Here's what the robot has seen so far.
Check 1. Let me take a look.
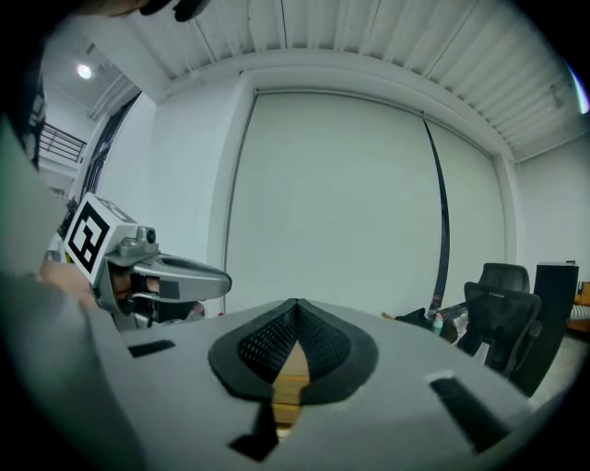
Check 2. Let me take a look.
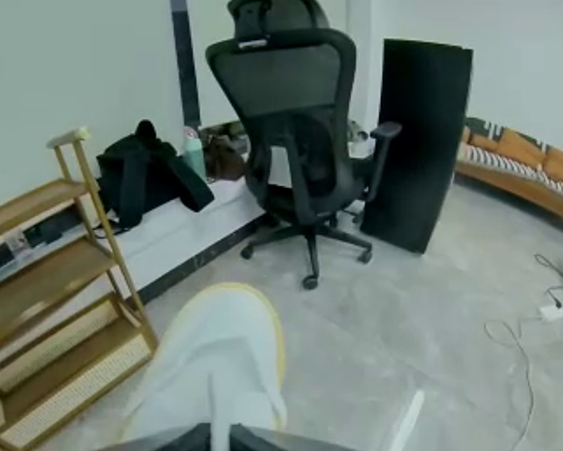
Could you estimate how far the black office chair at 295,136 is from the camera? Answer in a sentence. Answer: The image puts the black office chair at 295,136 at a depth of 98.9 cm.
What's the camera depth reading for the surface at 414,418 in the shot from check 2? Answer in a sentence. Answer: The distance between the camera and the surface at 414,418 in the shot from check 2 comes out to 70.8 cm.
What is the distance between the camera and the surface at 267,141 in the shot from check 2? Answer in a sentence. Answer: The surface at 267,141 in the shot from check 2 has a depth from the camera of 102.3 cm.
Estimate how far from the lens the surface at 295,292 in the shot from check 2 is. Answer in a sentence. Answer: The range from the camera to the surface at 295,292 in the shot from check 2 is 122.0 cm.
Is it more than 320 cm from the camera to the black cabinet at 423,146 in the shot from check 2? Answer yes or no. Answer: no
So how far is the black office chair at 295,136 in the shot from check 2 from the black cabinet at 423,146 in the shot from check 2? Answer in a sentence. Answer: The black cabinet at 423,146 in the shot from check 2 lies at a distance from the black office chair at 295,136 in the shot from check 2 of about 72.2 cm.
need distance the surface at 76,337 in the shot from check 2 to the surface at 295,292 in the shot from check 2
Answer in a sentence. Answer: The distance separating the surface at 76,337 in the shot from check 2 and the surface at 295,292 in the shot from check 2 is roughly 99.7 cm.
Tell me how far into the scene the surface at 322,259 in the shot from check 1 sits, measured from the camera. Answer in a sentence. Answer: The distance between the camera and the surface at 322,259 in the shot from check 1 comes out to 88.3 cm.
